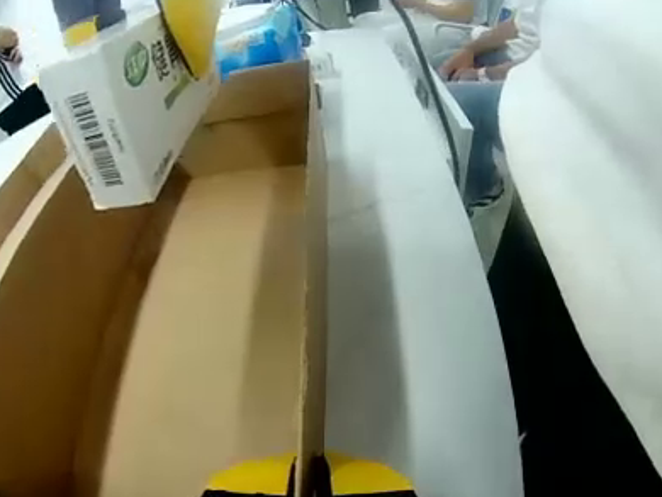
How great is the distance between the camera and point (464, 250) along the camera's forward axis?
22.6cm

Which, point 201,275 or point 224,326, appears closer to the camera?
point 224,326

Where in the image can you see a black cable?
(428,72)

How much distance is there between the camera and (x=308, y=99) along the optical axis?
25.5 cm

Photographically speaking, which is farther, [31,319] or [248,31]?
[248,31]

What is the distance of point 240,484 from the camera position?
0.247 feet

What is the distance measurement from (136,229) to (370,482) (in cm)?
25.5

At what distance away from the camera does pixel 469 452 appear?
0.14 metres

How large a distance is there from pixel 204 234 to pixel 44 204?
120 millimetres

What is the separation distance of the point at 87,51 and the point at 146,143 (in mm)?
42

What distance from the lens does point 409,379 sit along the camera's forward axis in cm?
17.2

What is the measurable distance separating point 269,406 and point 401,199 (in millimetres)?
172

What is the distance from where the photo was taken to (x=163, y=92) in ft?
0.39

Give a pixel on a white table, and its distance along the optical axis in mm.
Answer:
[396, 311], 200 mm

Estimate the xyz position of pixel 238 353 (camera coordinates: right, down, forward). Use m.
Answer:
(-0.051, 0.057, 0.186)

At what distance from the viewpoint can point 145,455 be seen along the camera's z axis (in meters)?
0.15

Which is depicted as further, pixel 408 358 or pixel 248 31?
pixel 248 31

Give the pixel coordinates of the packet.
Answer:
(124,122)

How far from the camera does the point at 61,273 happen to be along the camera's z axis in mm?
170

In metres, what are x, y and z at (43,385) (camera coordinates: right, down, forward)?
(-0.158, 0.070, 0.140)
